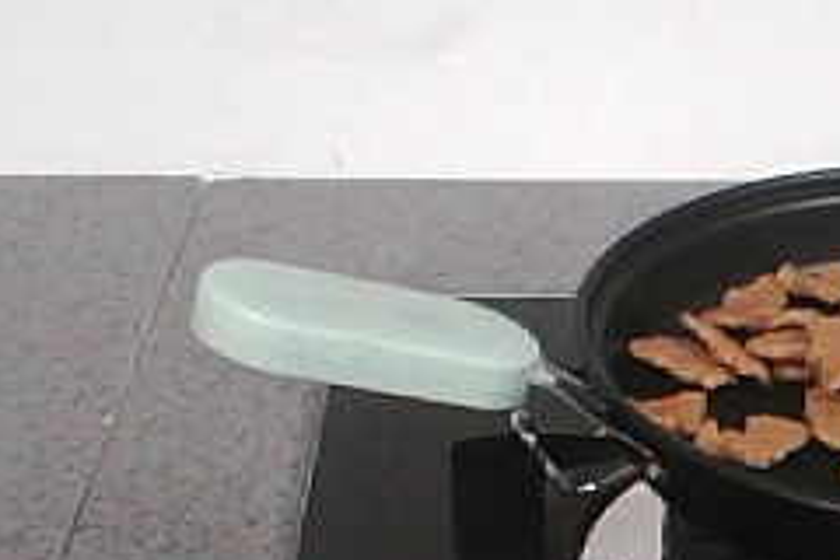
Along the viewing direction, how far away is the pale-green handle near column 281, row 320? ~30.2cm.
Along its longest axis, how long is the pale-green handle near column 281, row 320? ~6.2cm.
